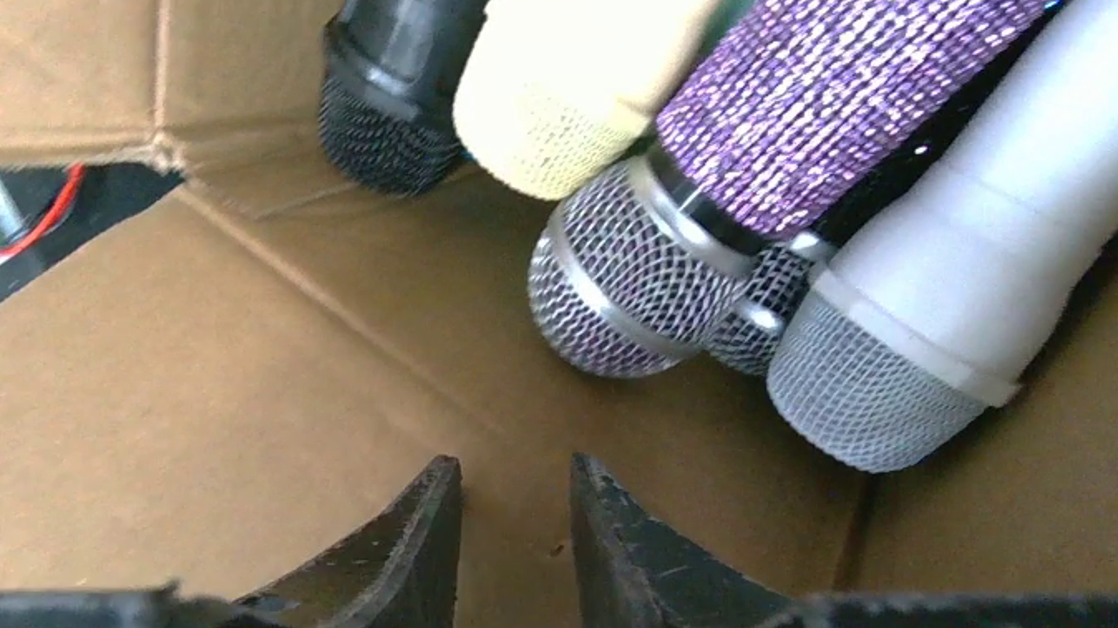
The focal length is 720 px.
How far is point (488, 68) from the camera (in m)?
0.16
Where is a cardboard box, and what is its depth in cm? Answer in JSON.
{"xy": [196, 403], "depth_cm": 15.6}
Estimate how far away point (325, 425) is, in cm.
15.9
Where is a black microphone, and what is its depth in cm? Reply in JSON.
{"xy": [400, 33], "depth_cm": 17.3}
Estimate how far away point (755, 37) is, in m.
0.14
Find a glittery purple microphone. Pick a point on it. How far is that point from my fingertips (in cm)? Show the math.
Where the fingertips would meet: at (514, 471), depth ≈ 14.9 cm
Glittery purple microphone: at (840, 62), depth ≈ 13.3 cm
Forward = object depth − fingertip depth = 13.3 − 14.9 = -1.6 cm
Right of the fingertips ≈ 6.1 cm
Down from the fingertips ≈ -7.9 cm
Straight-line distance = √(forward² + right² + down²) = √((-1.6)² + 6.1² + (-7.9)²) = 10.1 cm
